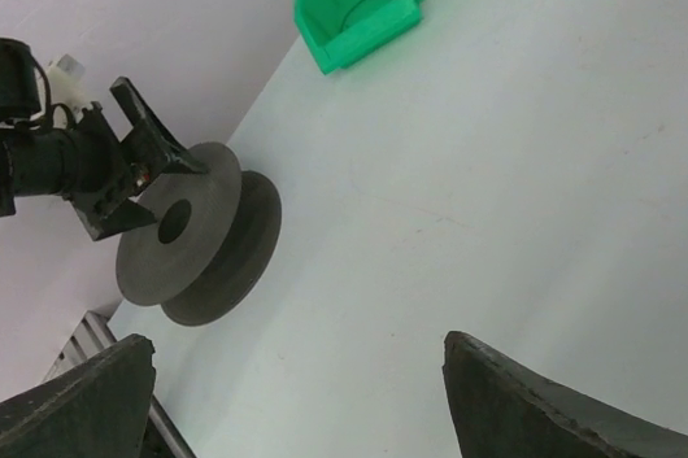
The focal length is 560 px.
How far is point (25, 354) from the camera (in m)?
0.763
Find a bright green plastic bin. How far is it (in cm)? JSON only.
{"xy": [357, 3], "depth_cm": 67.2}
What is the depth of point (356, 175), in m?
0.552
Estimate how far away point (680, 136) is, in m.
0.369
